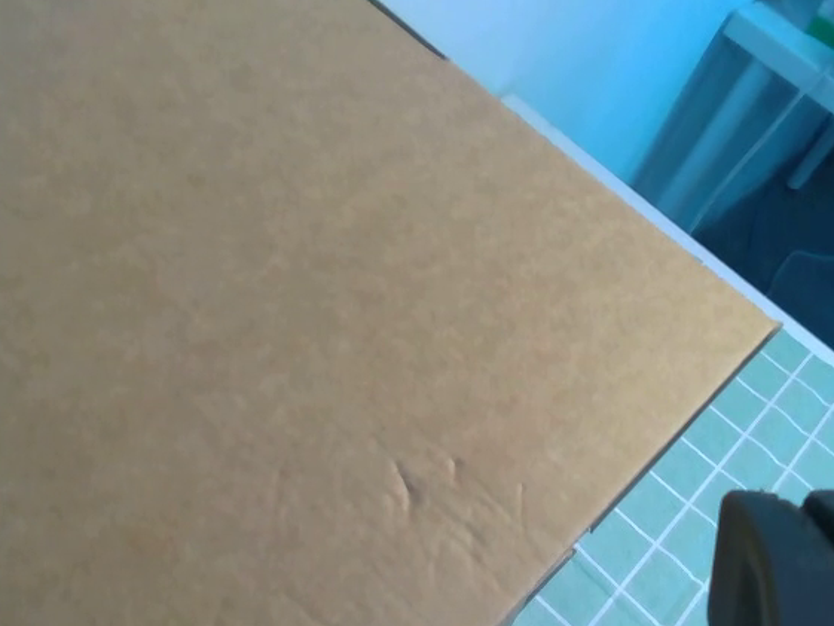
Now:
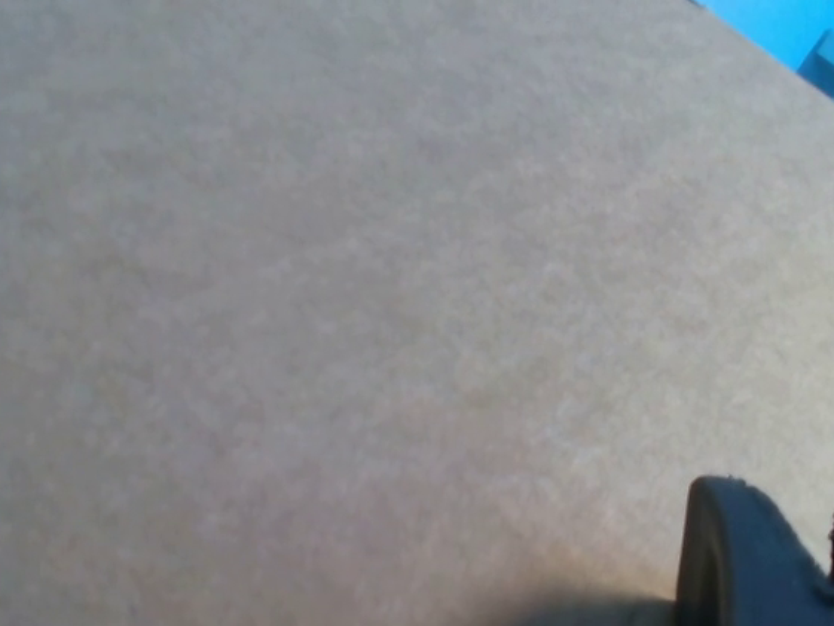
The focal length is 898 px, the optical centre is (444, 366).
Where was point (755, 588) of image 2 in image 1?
on the gripper
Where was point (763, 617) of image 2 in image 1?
on the gripper
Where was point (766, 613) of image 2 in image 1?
on the gripper
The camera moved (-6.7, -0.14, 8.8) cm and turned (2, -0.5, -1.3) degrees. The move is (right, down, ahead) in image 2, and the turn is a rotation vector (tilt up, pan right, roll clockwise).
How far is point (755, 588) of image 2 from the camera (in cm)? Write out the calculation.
Same point in image 1: it moves with the camera, so can't triangulate
Depth ≈ 8.0 cm
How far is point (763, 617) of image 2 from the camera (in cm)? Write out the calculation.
Same point in image 1: it moves with the camera, so can't triangulate
Depth ≈ 7.3 cm
